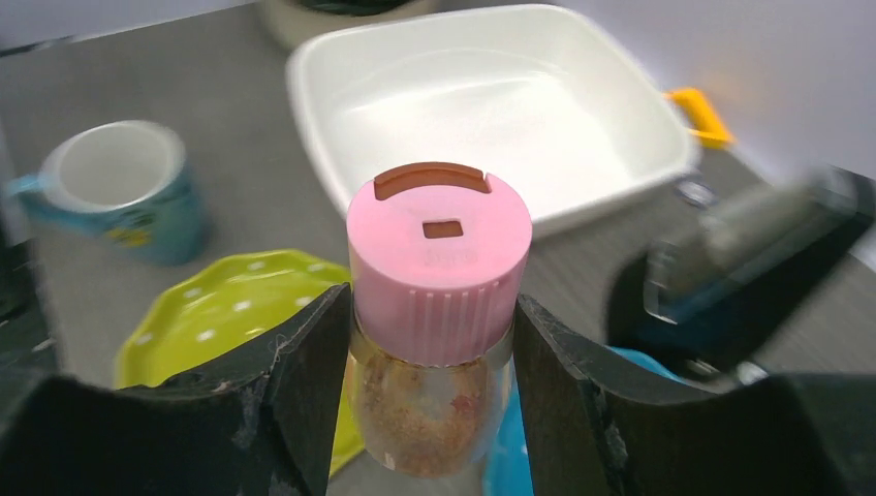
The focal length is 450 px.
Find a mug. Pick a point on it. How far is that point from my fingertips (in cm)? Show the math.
Where the fingertips would meet: pixel (431, 300), depth: about 14.9 cm
Mug: pixel (111, 188), depth: about 34.7 cm
Ahead = object depth - fingertip depth = 34.7 - 14.9 = 19.8 cm
Right of the fingertips: about -25.6 cm
Down from the fingertips: about -6.5 cm
Total distance = sqrt(ahead^2 + right^2 + down^2) = sqrt(19.8^2 + (-25.6)^2 + (-6.5)^2) = 33.0 cm
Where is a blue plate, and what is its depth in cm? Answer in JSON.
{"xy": [506, 475], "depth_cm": 32.1}
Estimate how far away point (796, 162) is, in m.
0.53
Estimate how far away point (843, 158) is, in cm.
48.8
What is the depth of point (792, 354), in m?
0.41
